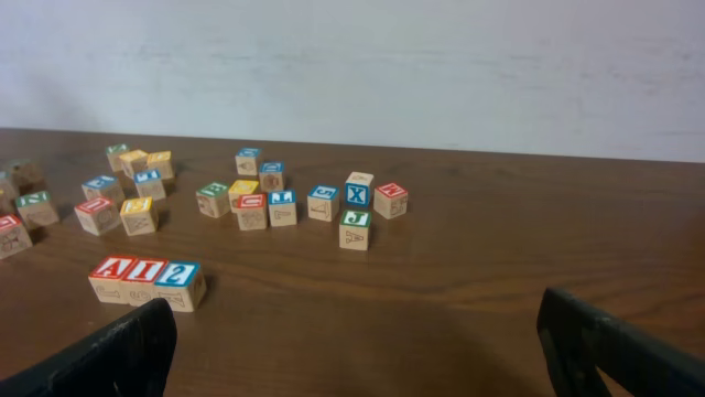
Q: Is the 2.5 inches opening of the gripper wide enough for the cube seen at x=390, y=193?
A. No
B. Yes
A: B.
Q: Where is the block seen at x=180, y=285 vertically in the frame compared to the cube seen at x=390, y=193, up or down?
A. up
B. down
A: B.
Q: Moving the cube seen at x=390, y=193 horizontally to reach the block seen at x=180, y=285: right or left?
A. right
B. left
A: B.
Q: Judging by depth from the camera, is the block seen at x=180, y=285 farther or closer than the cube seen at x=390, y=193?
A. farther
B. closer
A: B.
